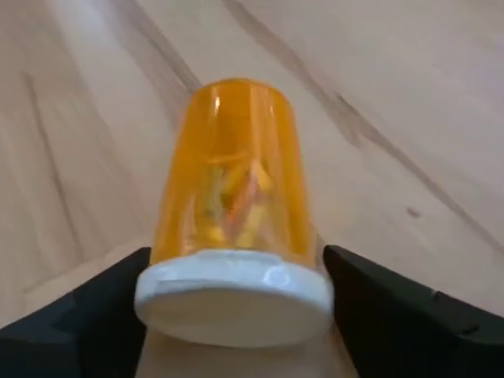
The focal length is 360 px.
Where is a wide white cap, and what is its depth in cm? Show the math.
Location: (236, 298)
Opposite edges: (135, 293), (331, 303)
Span in the image = √((331 − 135)² + (303 − 293)²) = 196 px
True span ≈ 4.2 cm
Depth = focal length × true span ÷ span in the image = 360 × 4.2 ÷ 196 = 7.7 cm
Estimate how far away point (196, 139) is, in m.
0.099
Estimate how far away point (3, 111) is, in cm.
16.5
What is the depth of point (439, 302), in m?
0.069
